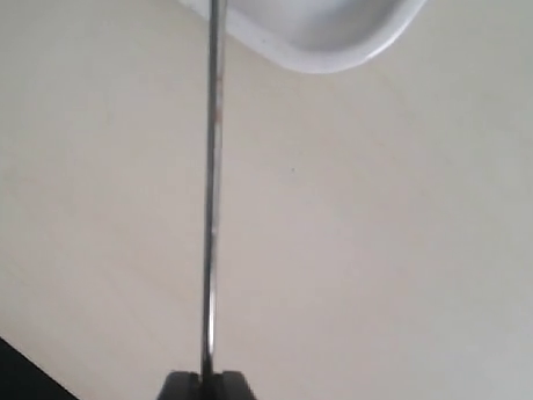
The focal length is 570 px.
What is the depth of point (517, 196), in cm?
19.8
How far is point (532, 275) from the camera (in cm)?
20.6
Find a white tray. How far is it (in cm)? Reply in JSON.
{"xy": [305, 35], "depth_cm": 19.2}
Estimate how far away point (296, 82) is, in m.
0.199
